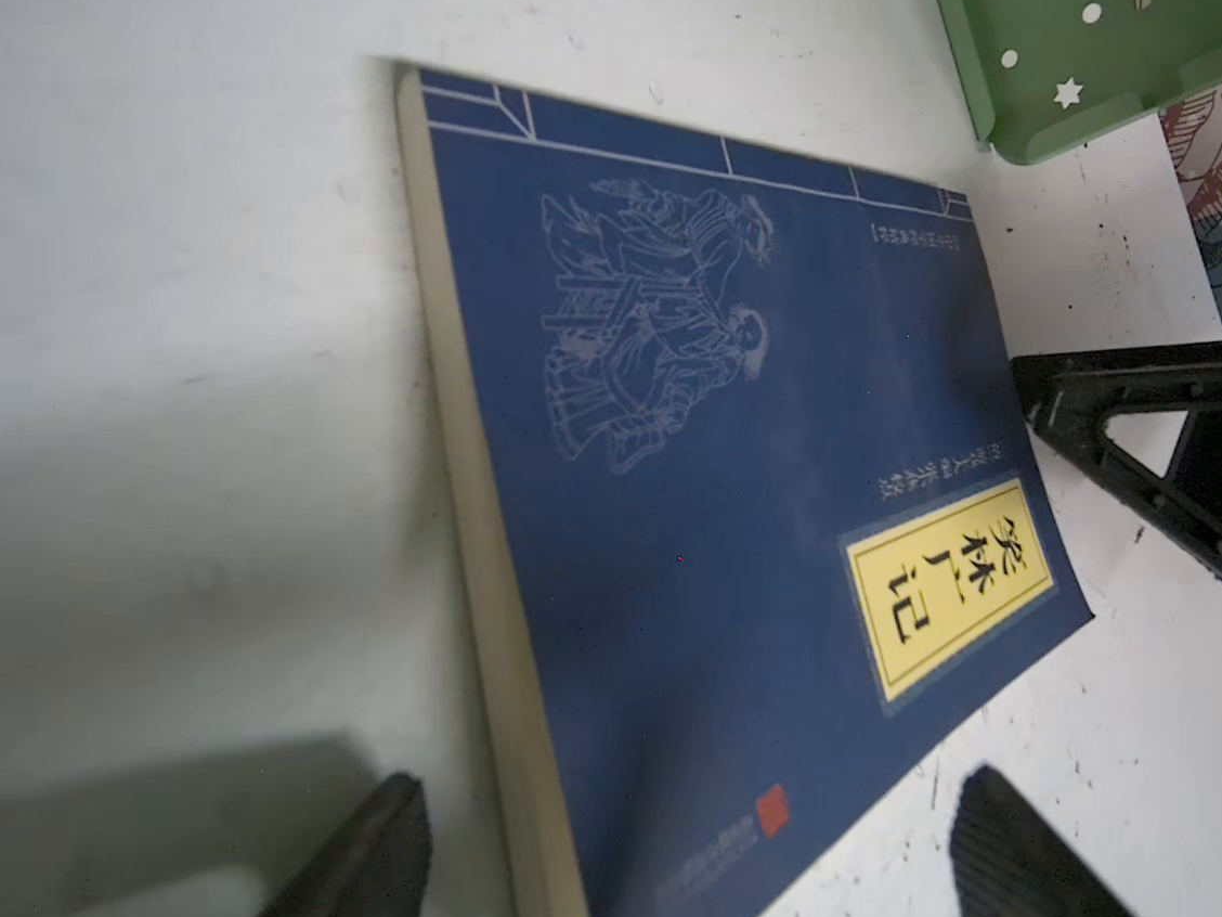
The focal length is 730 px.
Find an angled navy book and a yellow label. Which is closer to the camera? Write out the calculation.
Angled navy book: at (768, 562), depth ≈ 13.7 cm
Yellow label: at (941, 576), depth ≈ 17.7 cm
Compare the depths: 13.7 < 17.7
Answer: angled navy book
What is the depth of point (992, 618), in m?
0.188
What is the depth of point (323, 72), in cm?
10.8
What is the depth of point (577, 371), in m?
0.118
